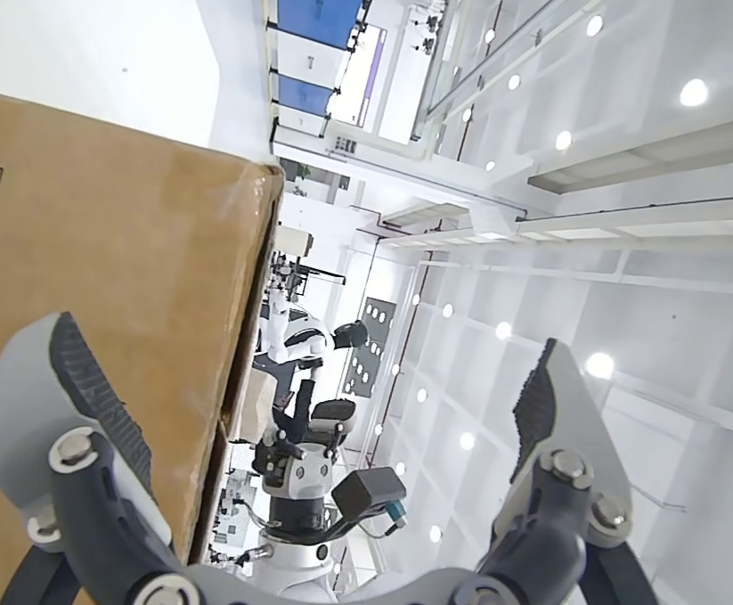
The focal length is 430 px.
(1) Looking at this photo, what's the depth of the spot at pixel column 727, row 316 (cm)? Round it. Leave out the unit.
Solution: 568
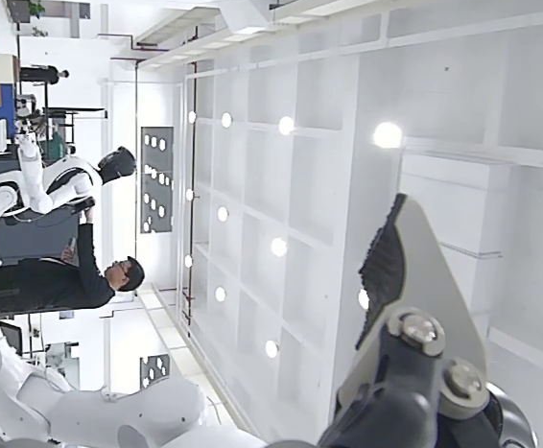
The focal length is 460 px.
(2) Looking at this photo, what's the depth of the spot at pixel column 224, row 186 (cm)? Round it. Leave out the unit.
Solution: 1035
